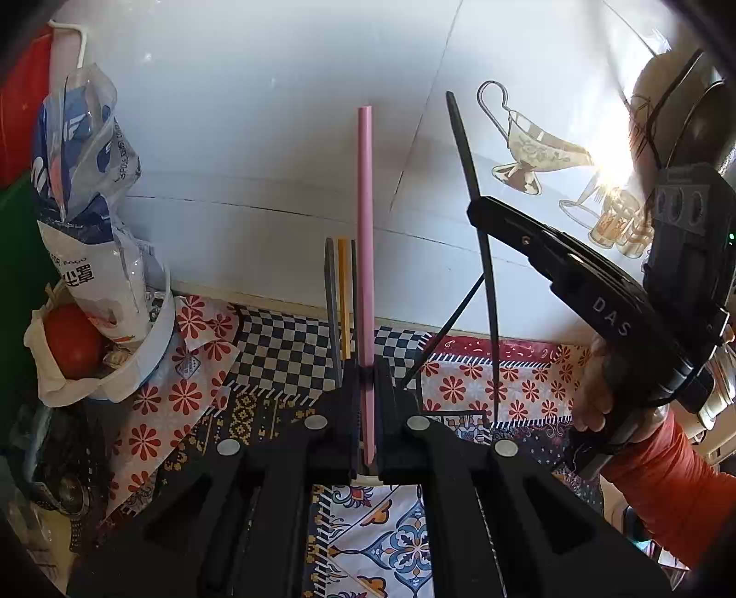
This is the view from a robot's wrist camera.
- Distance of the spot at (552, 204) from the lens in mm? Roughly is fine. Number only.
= 216
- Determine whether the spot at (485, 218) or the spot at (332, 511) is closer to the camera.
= spot at (485, 218)
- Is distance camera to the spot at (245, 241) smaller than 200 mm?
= no
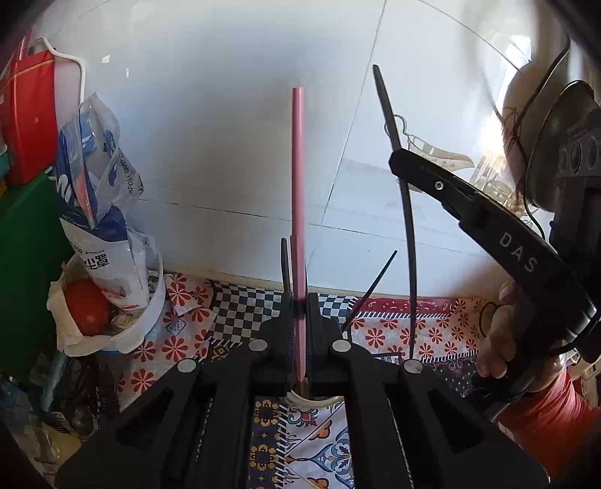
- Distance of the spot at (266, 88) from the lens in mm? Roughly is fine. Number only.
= 180
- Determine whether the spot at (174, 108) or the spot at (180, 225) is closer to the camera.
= spot at (174, 108)
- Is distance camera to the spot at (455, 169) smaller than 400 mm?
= yes
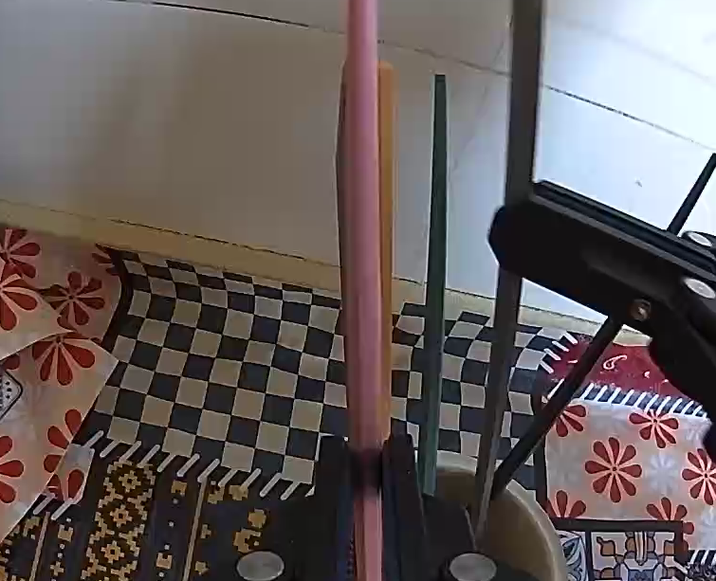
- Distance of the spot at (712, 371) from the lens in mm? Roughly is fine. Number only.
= 89
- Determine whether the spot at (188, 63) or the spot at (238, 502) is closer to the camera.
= spot at (188, 63)
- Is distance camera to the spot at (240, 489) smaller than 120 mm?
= no
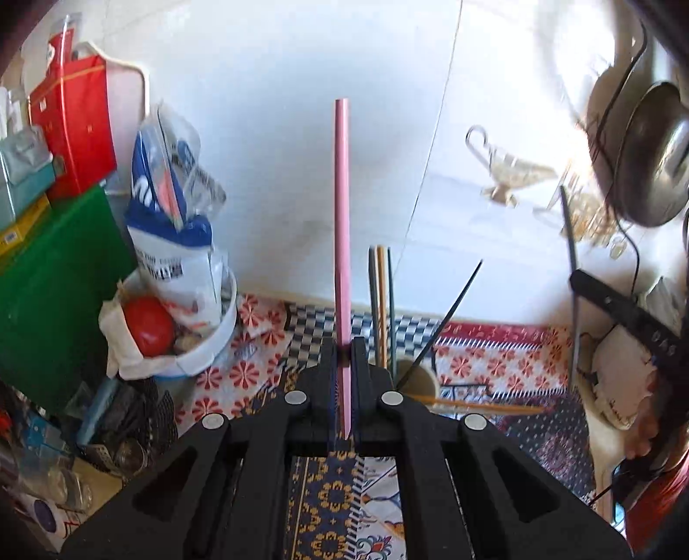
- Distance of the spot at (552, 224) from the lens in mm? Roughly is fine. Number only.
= 271
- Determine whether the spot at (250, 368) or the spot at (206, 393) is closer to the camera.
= spot at (206, 393)
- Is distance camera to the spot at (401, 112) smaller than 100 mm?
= no
